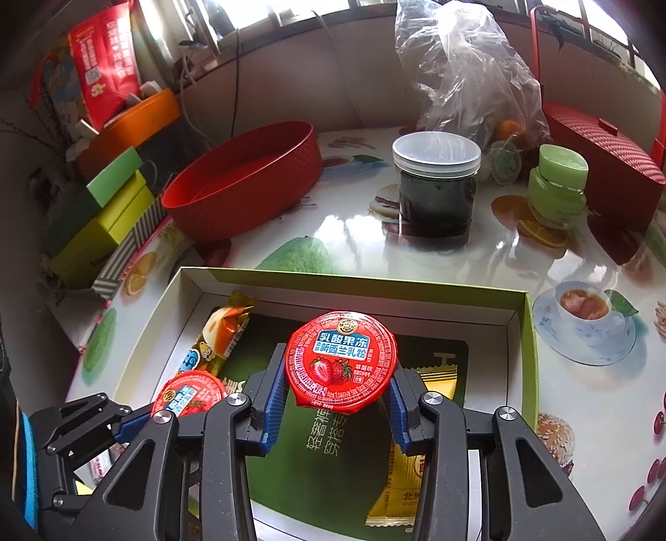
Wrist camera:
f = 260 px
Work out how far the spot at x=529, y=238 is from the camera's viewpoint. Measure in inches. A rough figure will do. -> 6 in
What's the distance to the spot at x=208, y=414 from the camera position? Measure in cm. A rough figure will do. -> 7 cm
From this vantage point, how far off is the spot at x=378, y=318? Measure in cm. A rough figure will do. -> 15 cm
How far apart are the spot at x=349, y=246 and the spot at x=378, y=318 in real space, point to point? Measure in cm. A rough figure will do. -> 7 cm
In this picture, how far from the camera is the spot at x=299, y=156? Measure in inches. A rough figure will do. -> 9 in
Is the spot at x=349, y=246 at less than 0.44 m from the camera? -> yes
